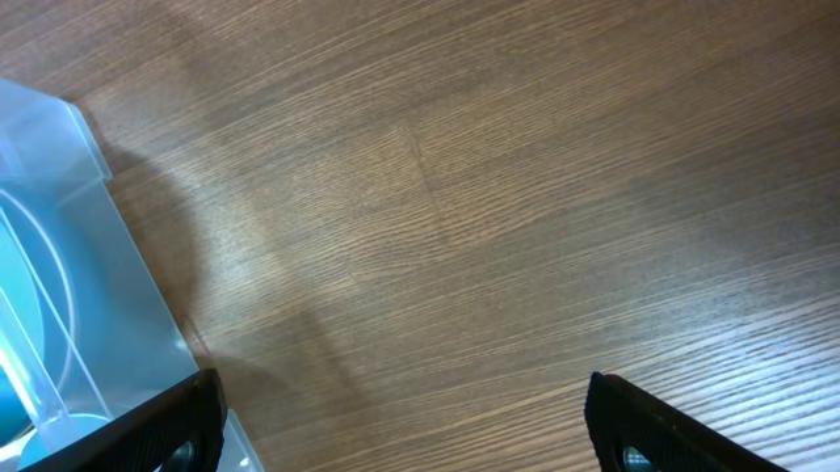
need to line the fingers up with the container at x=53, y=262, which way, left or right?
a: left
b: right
a
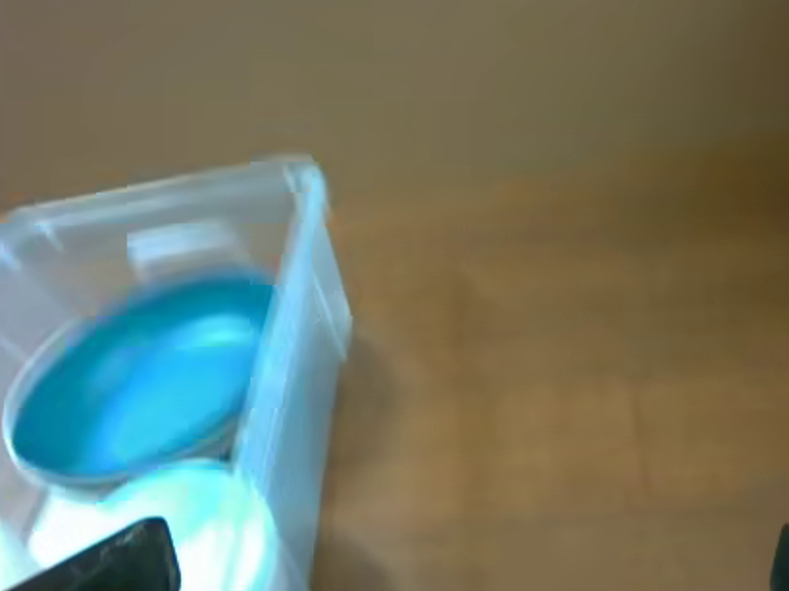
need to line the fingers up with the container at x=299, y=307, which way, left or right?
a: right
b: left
b
